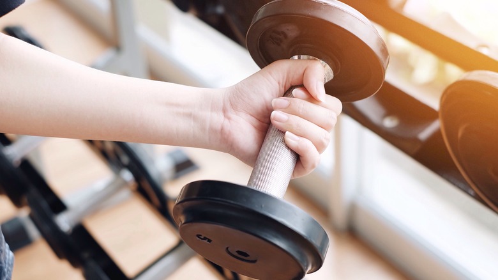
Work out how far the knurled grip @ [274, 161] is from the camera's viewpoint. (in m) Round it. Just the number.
0.77

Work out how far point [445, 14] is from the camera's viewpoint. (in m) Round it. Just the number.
0.78

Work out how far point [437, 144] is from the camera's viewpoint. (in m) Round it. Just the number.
0.84

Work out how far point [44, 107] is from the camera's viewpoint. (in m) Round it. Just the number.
0.83

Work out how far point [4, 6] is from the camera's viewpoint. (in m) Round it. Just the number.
0.79

